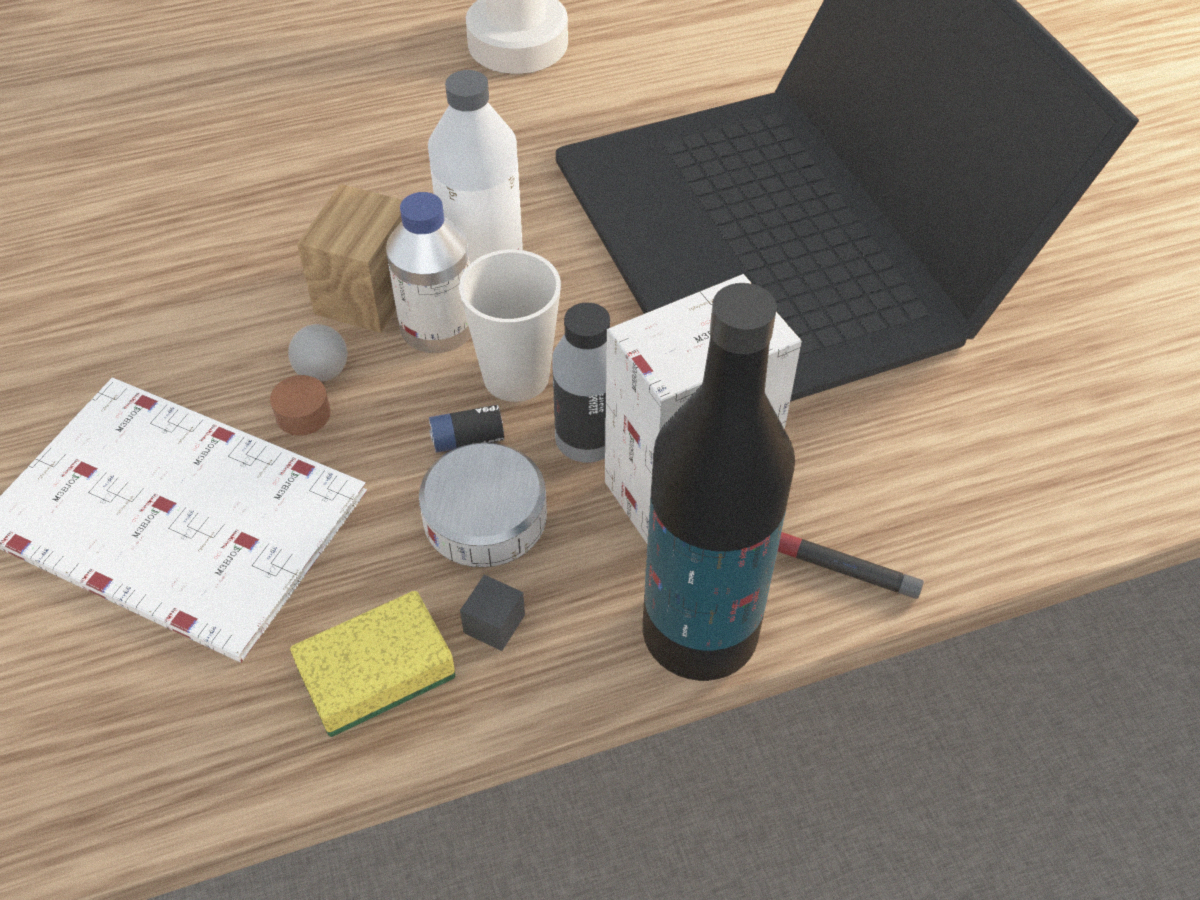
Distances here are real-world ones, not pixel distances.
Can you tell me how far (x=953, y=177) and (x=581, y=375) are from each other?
35.2cm

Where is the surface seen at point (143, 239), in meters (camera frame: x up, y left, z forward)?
(0.173, 0.375, 1.054)

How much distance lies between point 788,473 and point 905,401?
31.0 cm

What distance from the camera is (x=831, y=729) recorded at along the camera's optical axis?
161.4cm

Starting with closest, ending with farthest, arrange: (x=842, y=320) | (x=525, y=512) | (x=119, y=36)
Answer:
(x=525, y=512) < (x=842, y=320) < (x=119, y=36)

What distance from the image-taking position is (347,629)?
80.1 centimetres

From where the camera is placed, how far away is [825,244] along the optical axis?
1.036 metres

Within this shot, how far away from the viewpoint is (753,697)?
2.718ft

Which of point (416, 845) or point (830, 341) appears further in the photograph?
point (416, 845)

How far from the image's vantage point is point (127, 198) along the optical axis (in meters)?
1.084

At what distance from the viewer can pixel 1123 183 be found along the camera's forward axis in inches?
43.42

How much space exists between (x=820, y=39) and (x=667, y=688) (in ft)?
1.978

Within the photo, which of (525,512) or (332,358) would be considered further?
(332,358)

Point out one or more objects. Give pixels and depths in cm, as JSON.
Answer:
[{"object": "bottle", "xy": [581, 383], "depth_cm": 84.9}, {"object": "marker", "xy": [850, 565], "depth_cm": 85.1}]

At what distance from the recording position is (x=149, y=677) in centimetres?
81.2

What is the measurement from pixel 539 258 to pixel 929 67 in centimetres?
35.4

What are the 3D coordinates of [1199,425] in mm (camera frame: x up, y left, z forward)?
(18, -440, 941)

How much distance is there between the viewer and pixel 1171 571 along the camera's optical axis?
1.759 m
